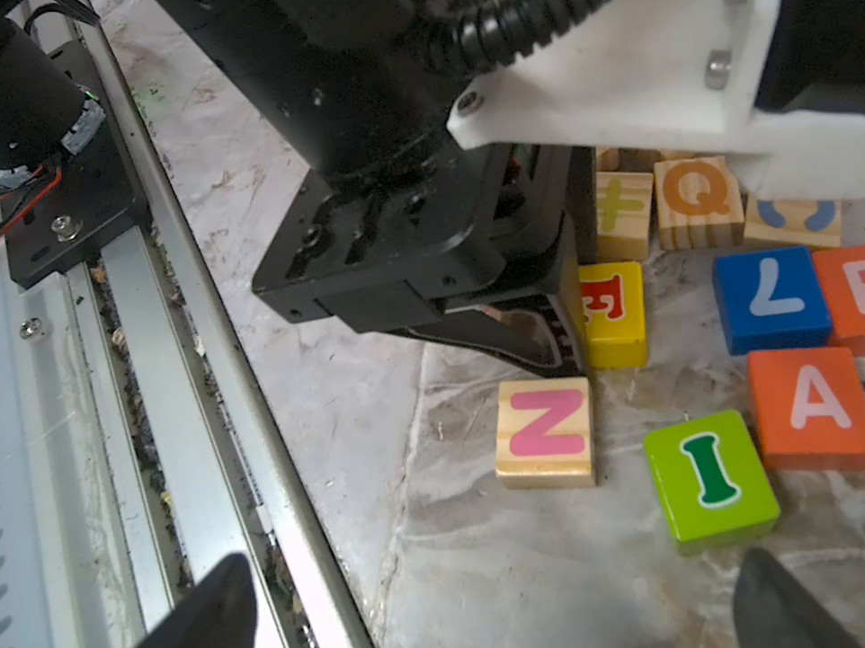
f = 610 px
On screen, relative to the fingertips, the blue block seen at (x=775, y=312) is higher.
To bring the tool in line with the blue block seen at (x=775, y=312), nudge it right.
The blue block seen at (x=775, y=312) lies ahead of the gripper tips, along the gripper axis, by 100 mm.
